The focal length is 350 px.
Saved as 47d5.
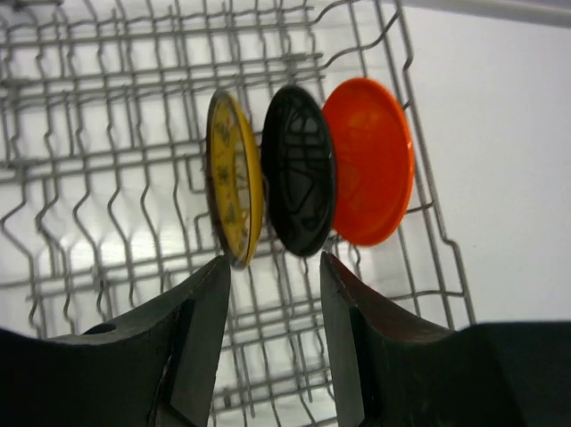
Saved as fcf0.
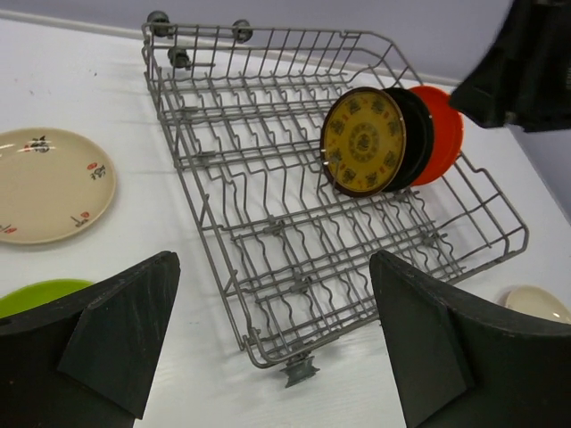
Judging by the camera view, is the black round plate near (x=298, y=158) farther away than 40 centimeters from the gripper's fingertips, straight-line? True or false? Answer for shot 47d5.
false

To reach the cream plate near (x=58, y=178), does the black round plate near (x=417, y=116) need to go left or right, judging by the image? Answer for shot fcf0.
left

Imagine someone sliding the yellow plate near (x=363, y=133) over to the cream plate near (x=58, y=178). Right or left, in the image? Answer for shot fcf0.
left

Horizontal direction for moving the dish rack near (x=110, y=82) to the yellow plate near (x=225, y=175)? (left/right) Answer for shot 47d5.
right

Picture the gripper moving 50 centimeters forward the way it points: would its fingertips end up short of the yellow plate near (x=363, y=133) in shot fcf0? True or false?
false

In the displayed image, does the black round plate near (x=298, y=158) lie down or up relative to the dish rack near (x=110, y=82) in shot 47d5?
down

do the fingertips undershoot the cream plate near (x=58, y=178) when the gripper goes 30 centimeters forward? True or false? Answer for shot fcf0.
false

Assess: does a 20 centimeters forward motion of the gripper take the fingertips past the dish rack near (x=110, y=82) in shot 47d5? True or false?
false

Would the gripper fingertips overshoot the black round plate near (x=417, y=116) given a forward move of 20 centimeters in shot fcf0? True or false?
false

